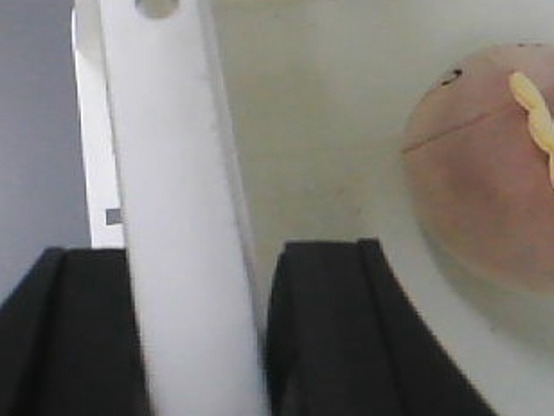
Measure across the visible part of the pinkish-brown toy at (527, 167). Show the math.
Physical size ≈ 8.0 cm
Edges: (527, 45), (527, 289)
Apparent size = 289 − 45 = 244 px
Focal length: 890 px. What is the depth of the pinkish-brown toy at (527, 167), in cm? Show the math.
Distance = focal length × physical size / apparent size = 890 × 8.0 / 244 = 29.2 cm
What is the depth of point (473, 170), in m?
0.282
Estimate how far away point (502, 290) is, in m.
0.329
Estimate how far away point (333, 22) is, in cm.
37.2
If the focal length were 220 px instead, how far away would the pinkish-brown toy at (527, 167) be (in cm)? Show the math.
Distance = focal length × physical size / apparent size = 220 × 8.0 / 244 = 7.2 cm
